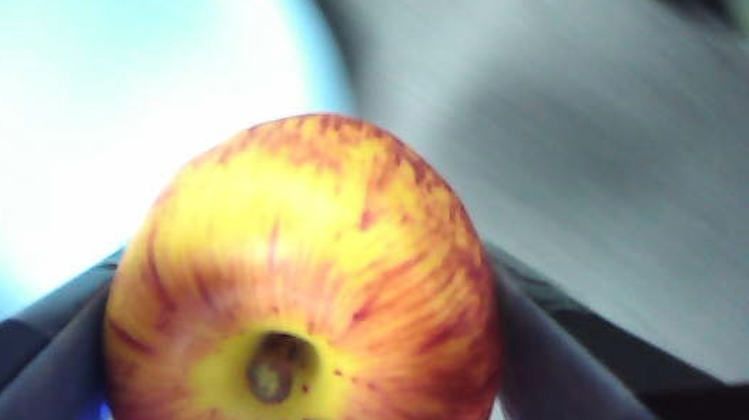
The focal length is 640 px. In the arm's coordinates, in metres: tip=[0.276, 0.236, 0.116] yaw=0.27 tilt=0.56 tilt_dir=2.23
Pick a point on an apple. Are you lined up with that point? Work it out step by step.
Apple: at (303, 297)
Going straight down, the gripper lands at: (306, 261)
Offset right in the image ≈ 0.010 m
Offset up in the image ≈ -0.003 m
Image right, in the arm's axes = (cos(yaw), sin(yaw)) = (cos(0.27), sin(0.27)) = (0.964, 0.267)
Image up, in the arm's axes = (-sin(yaw), cos(yaw)) = (-0.267, 0.964)
Move = offset right × image right + offset up × image up = 0.010 × (0.964, 0.267) + (-0.003) × (-0.267, 0.964) = (0.010, 0.000) m
Target = tip + move = (0.276, 0.236) + (0.010, 0.000) = (0.286, 0.236) m
Distance to move = √(0.010² + 0.000²) = 0.010 m
Lined up (within 0.02 m)? 0.010 < 0.02, so yes
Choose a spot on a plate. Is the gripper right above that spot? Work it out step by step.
Plate: at (84, 70)
Going straight down, the gripper lands at: (306, 261)
Offset right in the image ≈ -0.117 m
Offset up in the image ≈ 0.071 m
Image right, in the arm's axes = (cos(yaw), sin(yaw)) = (cos(0.27), sin(0.27)) = (0.964, 0.267)
Image up, in the arm's axes = (-sin(yaw), cos(yaw)) = (-0.267, 0.964)
Move = offset right × image right + offset up × image up = -0.117 × (0.964, 0.267) + 0.071 × (-0.267, 0.964) = (-0.132, 0.037) m
Target = tip + move = (0.276, 0.236) + (-0.132, 0.037) = (0.144, 0.273) m
Distance to move = √((-0.132)² + 0.037²) = 0.137 m
Lined up (within 0.02 m)? 0.137 ≥ 0.02, so no
